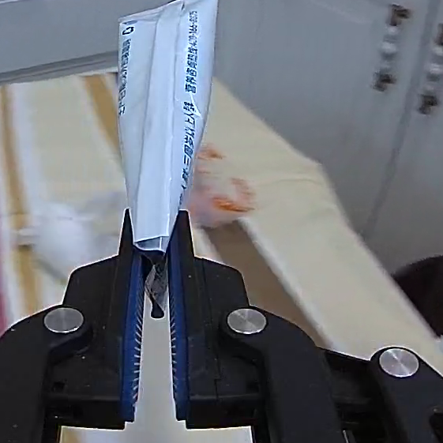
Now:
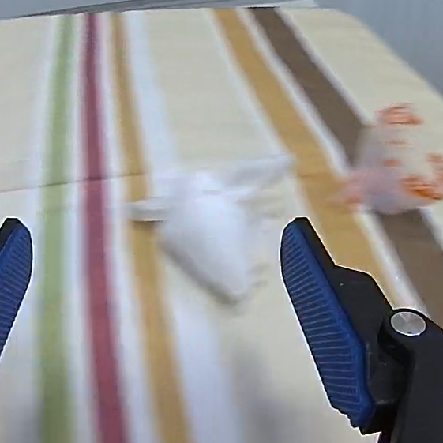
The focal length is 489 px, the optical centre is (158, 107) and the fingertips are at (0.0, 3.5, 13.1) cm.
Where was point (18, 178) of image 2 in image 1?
out of view
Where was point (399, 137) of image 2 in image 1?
[205, 168]
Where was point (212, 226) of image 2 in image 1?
[67, 243]
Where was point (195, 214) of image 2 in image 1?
[55, 235]
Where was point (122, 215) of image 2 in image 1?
[10, 243]
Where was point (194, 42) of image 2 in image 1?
[66, 107]
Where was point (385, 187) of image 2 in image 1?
[203, 207]
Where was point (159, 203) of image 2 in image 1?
[32, 230]
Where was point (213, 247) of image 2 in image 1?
[70, 258]
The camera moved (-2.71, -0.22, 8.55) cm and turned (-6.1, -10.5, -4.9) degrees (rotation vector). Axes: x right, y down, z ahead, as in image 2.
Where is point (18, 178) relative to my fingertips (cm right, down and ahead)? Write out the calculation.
Match in image 1: out of view, so can't triangulate
Depth ≈ 24.7 cm
Right of the camera ≈ -7.4 cm
Down from the camera ≈ 3.8 cm
Offset = (right, down, depth) - fingertips = (-7.4, 3.8, 24.7) - (0.0, 3.5, 13.1) = (-7.4, 0.3, 11.6) cm
Is that point where the fingertips would close? no
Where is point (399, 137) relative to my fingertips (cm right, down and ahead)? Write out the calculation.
Match in image 1: (205, 168)
Lens distortion: too large to triangulate
Depth ≈ 19.6 cm
Right of the camera ≈ 10.6 cm
Down from the camera ≈ 1.3 cm
Offset = (right, down, depth) - fingertips = (10.6, 1.3, 19.6) - (0.0, 3.5, 13.1) = (10.6, -2.2, 6.5) cm
Is that point where the fingertips would close? no
